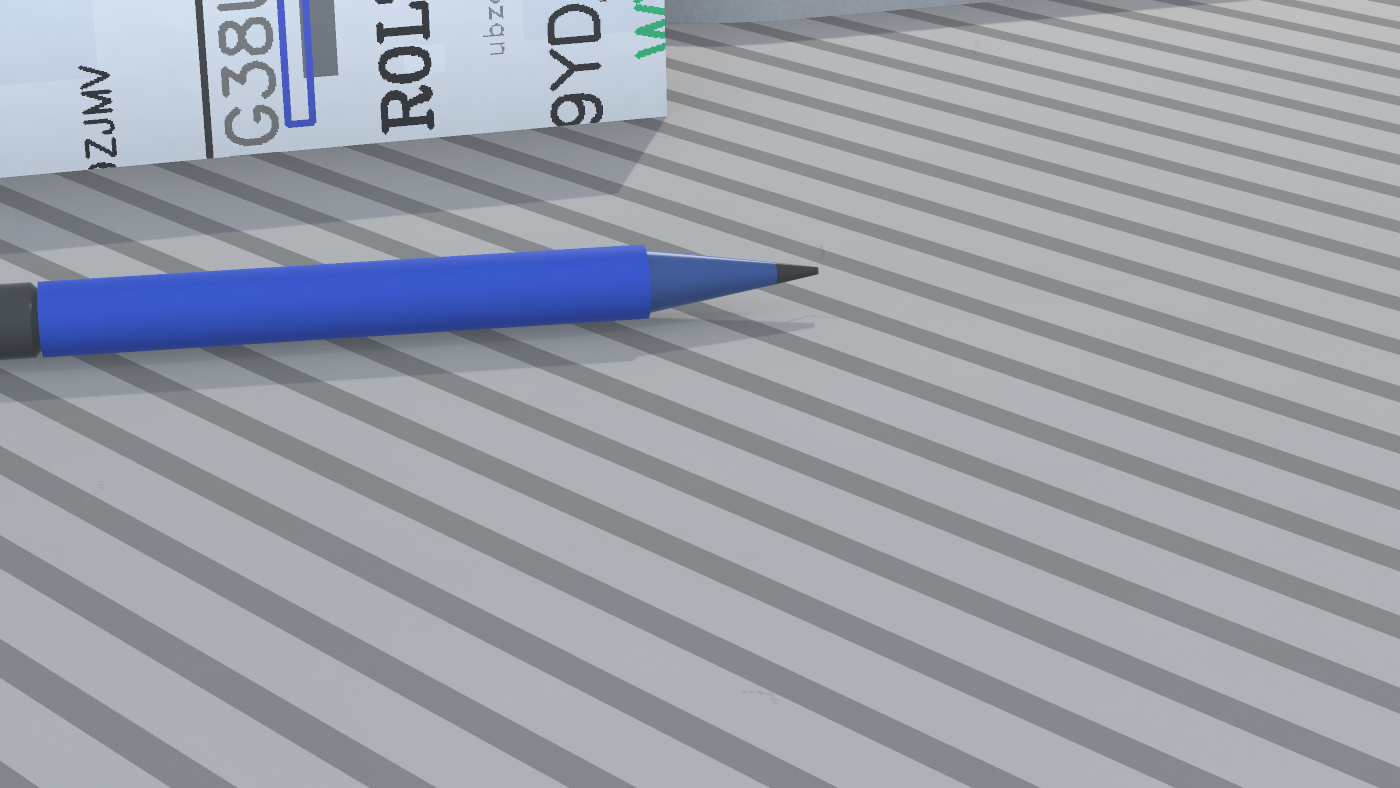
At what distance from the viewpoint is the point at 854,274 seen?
1.515 feet

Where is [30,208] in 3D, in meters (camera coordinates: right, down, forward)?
(-0.103, -0.028, 0.502)

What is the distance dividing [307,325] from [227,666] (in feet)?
0.33

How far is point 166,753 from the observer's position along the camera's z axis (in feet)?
1.05

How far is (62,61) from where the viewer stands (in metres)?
0.52

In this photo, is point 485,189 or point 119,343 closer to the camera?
point 119,343

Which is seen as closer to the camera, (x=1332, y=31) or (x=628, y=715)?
(x=628, y=715)

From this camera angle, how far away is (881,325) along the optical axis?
0.44m

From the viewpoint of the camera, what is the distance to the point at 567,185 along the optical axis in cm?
50.8

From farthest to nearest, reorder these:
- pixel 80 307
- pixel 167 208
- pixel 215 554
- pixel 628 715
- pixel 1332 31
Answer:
pixel 1332 31
pixel 167 208
pixel 80 307
pixel 215 554
pixel 628 715

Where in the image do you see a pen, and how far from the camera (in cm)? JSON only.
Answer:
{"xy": [365, 299], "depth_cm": 43.4}

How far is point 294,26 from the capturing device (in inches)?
20.61

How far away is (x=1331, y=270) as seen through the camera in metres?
0.46

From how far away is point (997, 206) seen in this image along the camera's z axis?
0.49m

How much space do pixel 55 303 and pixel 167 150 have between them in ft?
0.32

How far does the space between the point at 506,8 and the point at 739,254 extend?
0.271ft

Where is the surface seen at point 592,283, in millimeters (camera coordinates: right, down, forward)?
(-14, -15, 438)

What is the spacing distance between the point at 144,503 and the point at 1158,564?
118mm
